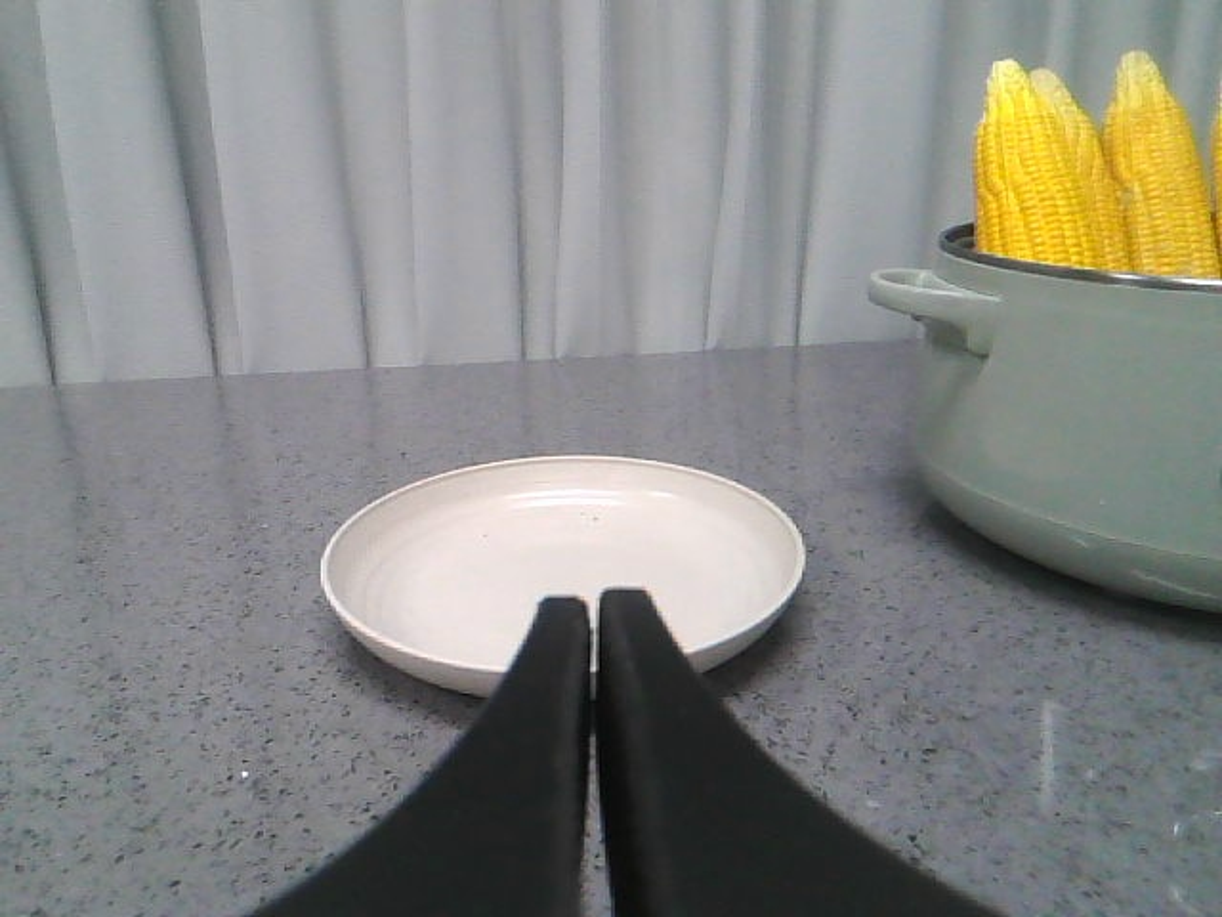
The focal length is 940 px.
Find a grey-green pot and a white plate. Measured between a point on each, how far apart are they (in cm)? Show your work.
Grey-green pot: at (1072, 396), depth ≈ 36.5 cm
White plate: at (440, 574), depth ≈ 41.3 cm
Gap in the image plane ≈ 26.2 cm
Depth gap = 41.3 - 36.5 = 4.8 cm
Total distance = √(gap in the image plane² + depth gap²) = √(26.2² + 4.8²) = 26.6 cm
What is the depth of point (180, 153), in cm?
73.2
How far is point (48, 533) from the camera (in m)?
0.487
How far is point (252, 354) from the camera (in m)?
0.776
